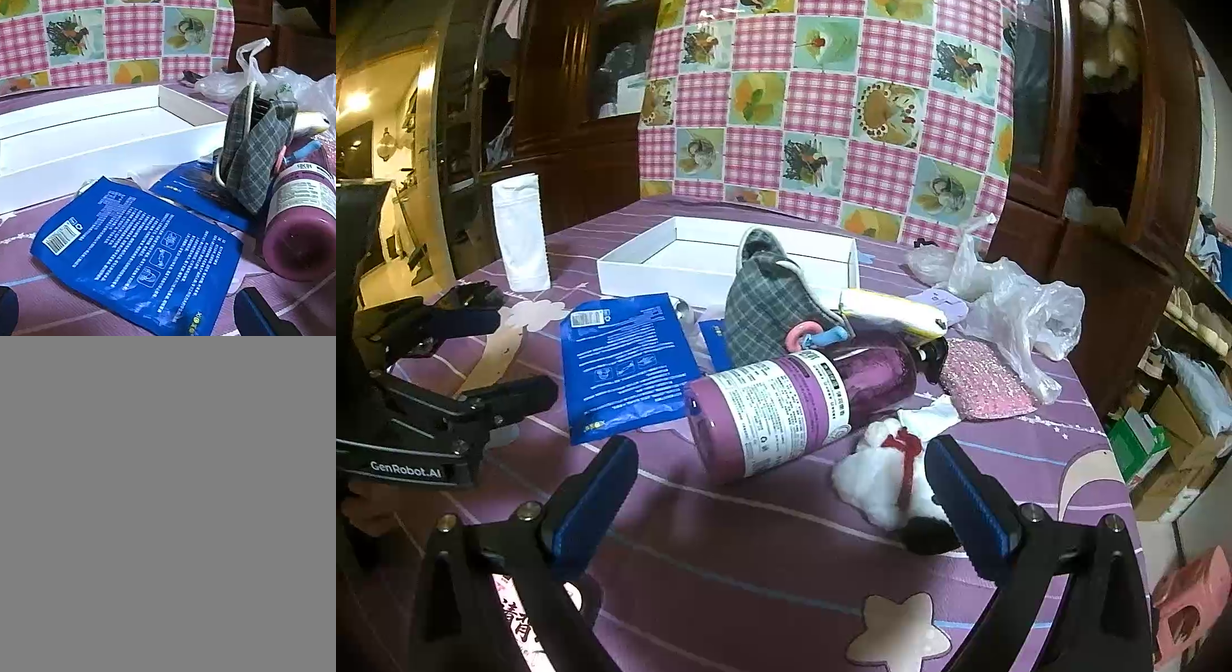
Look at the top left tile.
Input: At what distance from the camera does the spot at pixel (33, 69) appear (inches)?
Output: 21.9in
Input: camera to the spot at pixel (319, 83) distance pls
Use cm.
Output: 38.0cm
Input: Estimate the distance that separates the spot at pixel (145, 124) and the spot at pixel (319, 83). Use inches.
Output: 10.5in
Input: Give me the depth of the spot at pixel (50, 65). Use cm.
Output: 56.4cm
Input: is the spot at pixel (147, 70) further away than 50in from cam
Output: no
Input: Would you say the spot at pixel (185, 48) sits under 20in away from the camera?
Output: no
